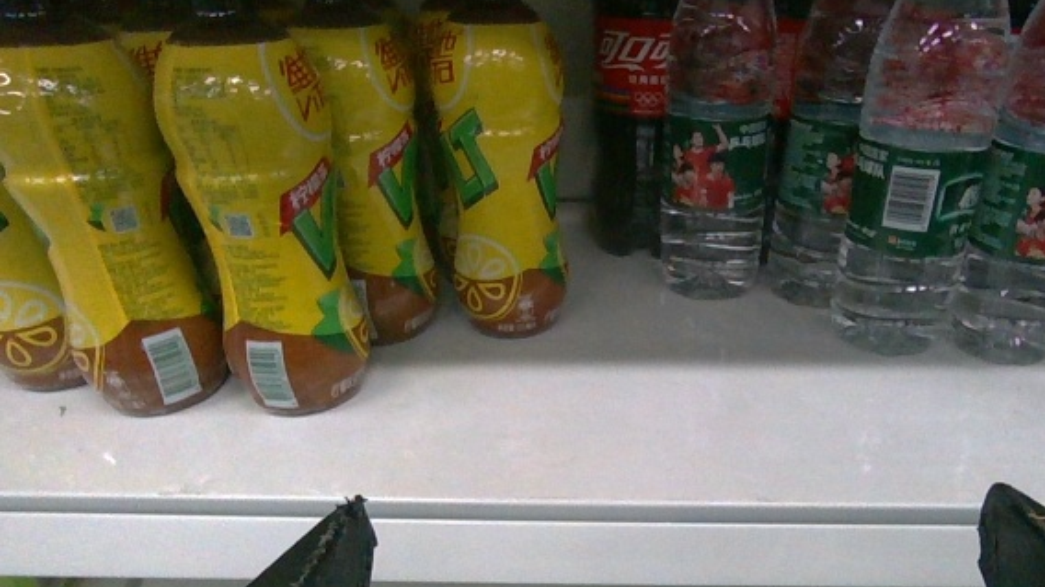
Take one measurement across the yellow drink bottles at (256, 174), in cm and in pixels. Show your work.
True span ~ 6.1 cm
Endpoints: (187, 194), (332, 153)
Apparent span = sqrt((332 - 187)**2 + (194 - 153)**2) = 151 px
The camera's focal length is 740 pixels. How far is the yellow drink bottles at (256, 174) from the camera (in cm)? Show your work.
Distance from the camera = focal length * true span / apparent span = 740 * 6.1 / 151 = 29.9 cm
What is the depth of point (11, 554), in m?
0.316
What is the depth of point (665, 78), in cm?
45.8
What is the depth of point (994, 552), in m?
0.097
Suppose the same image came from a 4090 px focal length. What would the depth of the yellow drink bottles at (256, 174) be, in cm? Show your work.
Distance from the camera = focal length * true span / apparent span = 4090 * 6.1 / 151 = 165.2 cm
